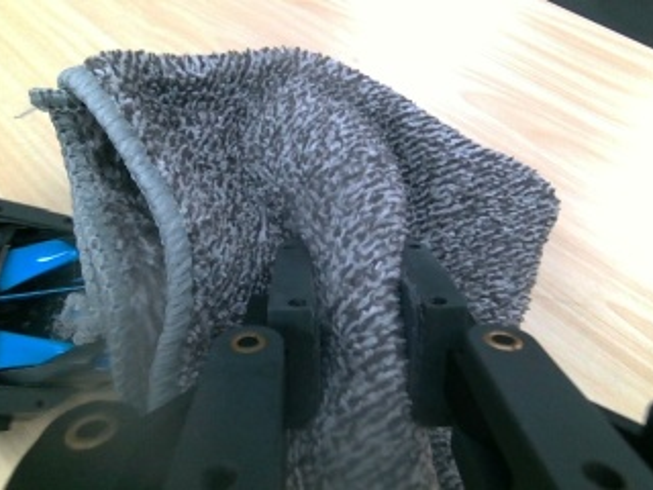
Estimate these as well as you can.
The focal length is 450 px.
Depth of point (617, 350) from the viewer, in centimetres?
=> 20 centimetres
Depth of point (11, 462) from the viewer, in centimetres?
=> 17 centimetres
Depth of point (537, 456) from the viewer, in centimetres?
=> 5 centimetres
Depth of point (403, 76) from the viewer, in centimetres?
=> 27 centimetres
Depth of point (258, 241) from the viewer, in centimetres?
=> 10 centimetres
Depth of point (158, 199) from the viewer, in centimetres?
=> 8 centimetres
